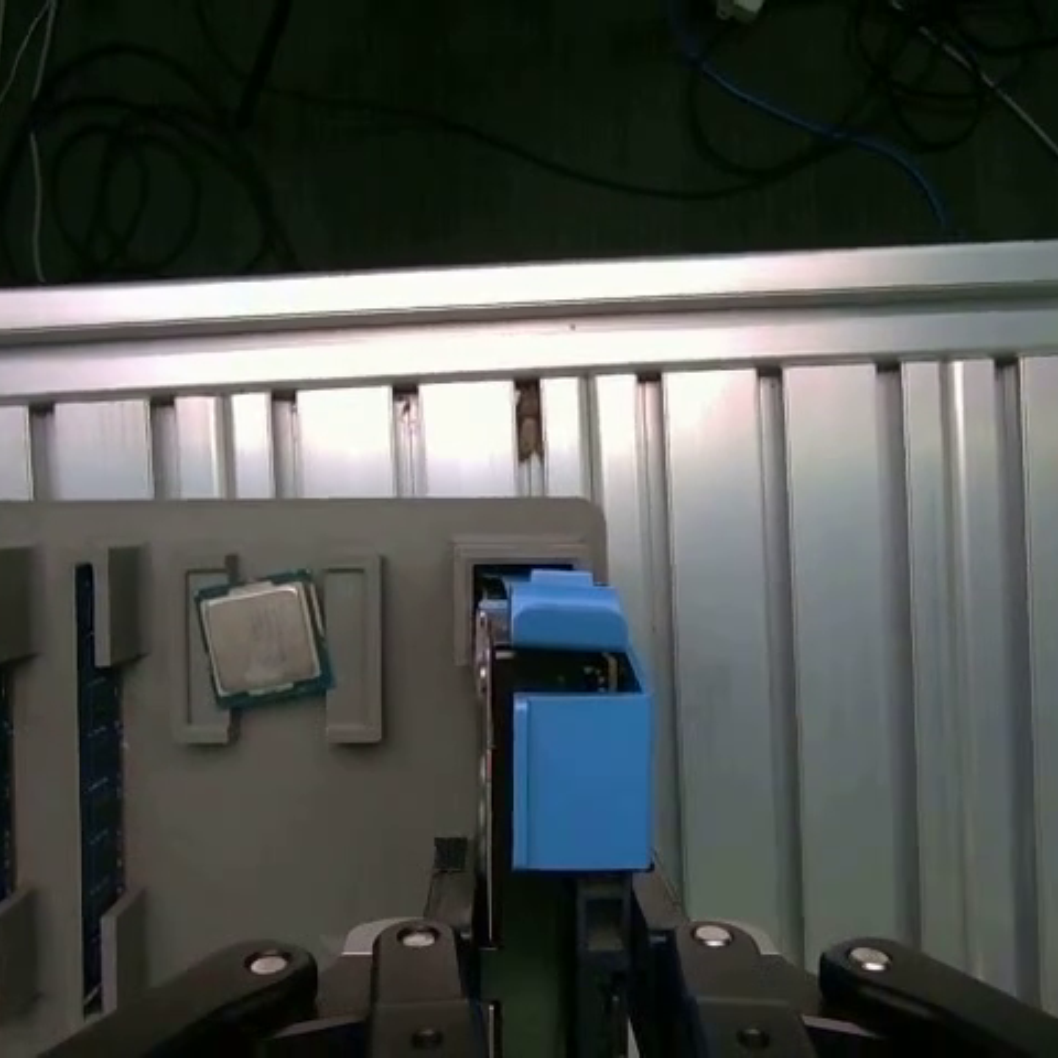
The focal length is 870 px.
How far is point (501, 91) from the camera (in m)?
1.12
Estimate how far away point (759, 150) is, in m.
1.13
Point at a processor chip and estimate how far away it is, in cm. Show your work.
Location: (263, 627)
Edge pixels: (253, 582), (275, 696)
Span in the image = sqrt((275 - 253)^2 + (696 - 582)^2) = 116 px
Physical span: about 3.6 cm
Depth = focal length * physical span / span in the image = 870 * 3.6 / 116 = 27.0 cm
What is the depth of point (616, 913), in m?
0.13
